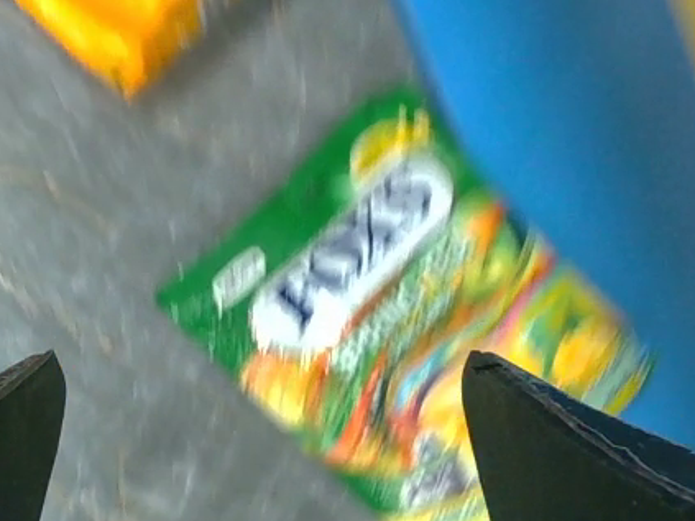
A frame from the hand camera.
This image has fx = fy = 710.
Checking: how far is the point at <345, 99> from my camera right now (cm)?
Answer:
30.6
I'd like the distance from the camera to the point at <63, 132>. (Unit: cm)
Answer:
26.3
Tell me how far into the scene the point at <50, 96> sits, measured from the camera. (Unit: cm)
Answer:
26.2
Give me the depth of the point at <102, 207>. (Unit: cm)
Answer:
26.4
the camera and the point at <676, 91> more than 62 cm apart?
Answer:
No
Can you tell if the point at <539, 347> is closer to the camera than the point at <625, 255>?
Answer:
Yes
